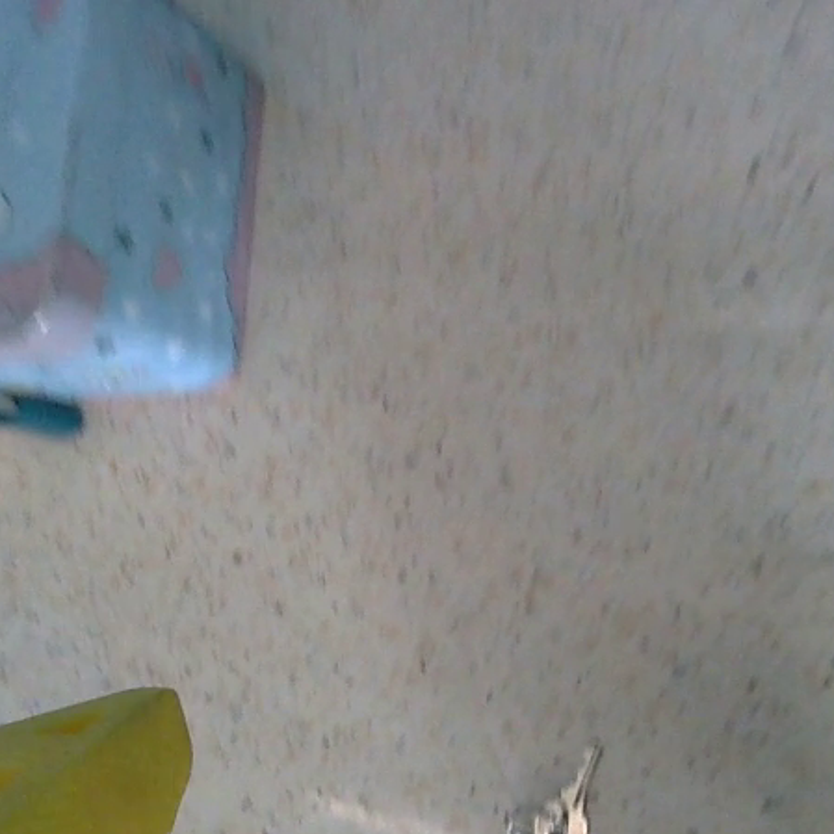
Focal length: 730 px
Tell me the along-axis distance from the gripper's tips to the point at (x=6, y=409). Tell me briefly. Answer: Roughly 16.9 cm.
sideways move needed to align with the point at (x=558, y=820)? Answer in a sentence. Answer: It comes to 1.3 cm right.
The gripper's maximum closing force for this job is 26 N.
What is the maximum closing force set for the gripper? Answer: The maximum closing force is 26 N.
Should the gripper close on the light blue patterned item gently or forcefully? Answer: Gently
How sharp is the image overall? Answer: Blurry and grainy
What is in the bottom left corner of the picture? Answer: A yellow object, partly cut off
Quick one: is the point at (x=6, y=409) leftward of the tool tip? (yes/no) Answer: yes
